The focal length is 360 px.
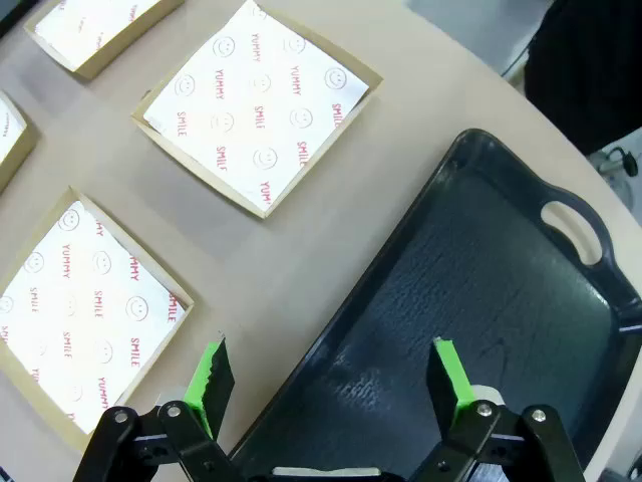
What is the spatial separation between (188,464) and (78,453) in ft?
0.780

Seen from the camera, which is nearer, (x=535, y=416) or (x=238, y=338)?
(x=535, y=416)

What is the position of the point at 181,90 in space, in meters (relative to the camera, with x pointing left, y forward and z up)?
(0.108, 0.245, 0.122)

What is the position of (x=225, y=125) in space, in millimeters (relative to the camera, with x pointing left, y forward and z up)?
(75, 264, 97)

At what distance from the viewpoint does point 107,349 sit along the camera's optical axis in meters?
0.225

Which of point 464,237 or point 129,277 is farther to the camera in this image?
point 464,237

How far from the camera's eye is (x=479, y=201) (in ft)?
0.911

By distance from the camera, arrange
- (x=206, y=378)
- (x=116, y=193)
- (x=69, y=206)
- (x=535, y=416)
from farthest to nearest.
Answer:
(x=116, y=193) → (x=69, y=206) → (x=206, y=378) → (x=535, y=416)

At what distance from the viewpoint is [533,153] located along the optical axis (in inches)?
11.83

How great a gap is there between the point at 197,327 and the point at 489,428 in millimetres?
205

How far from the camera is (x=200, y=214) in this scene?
0.822 feet

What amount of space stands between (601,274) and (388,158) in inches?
9.38

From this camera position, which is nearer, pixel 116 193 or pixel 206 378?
pixel 206 378

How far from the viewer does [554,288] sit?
0.275 m

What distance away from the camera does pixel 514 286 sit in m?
0.269

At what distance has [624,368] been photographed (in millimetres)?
257

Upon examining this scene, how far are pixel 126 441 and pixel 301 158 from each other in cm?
22.8

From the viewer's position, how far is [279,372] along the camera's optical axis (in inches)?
9.44

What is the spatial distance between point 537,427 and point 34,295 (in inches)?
11.78

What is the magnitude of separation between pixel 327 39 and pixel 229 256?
190mm

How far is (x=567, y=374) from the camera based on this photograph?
10.41 inches

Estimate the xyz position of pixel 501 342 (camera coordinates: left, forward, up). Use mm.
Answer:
(-143, 259, -74)

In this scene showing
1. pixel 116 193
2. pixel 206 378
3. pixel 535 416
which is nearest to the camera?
pixel 535 416
